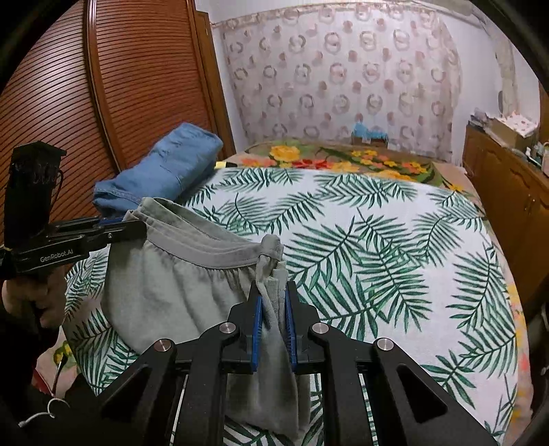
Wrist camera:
The palm-leaf bedcover at column 377, row 257 — depth in centimetres?
Answer:
About 21.5 cm
What's the spatial distance between the pants at column 178, row 288 and the slatted wooden door at column 144, row 86 in centimetres?
Answer:
About 105.0 cm
How far back from the lens is the pants at column 178, row 288 in centimetres?
Answer:
About 16.9 cm
